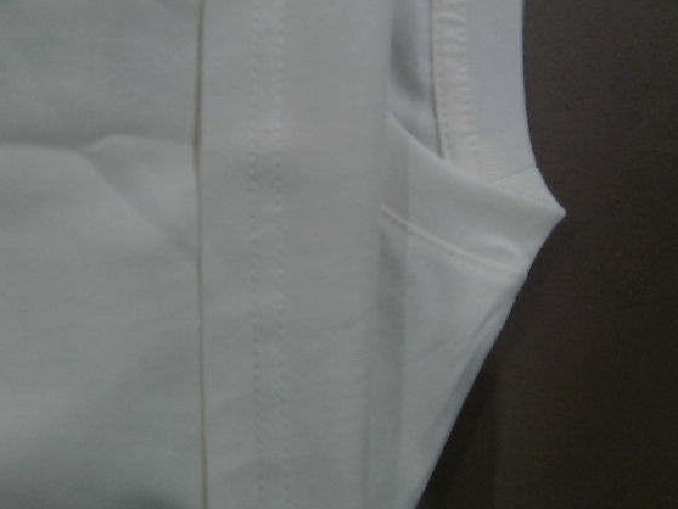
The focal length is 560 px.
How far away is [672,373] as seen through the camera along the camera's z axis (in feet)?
0.576

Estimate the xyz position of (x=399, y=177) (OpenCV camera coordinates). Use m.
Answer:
(0.016, -0.020, 0.148)

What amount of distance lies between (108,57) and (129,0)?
0.048 ft

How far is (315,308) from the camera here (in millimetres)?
142

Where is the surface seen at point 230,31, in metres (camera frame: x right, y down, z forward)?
(-0.026, -0.055, 0.136)

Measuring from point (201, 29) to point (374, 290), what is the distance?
3.05 inches

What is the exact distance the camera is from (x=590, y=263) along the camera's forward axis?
168 mm

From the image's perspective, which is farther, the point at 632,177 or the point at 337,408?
the point at 632,177

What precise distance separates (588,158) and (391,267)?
0.229 ft

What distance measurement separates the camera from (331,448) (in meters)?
0.143

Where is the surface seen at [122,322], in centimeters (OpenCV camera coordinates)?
(-5.1, 1.6, 13.2)

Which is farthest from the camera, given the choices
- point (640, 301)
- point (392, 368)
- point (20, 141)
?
point (640, 301)

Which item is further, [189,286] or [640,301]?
[640,301]

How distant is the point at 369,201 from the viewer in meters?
0.145

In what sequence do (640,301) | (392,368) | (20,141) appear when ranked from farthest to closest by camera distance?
(640,301) → (392,368) → (20,141)

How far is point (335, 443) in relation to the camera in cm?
14.3

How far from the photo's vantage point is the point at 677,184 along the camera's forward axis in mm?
174

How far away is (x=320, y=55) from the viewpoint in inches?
5.57

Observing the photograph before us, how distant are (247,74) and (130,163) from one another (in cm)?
3.6

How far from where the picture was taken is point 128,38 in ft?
0.433

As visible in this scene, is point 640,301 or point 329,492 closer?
point 329,492

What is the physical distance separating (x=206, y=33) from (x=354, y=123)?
4.2cm

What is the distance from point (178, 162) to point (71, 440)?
6.9 cm
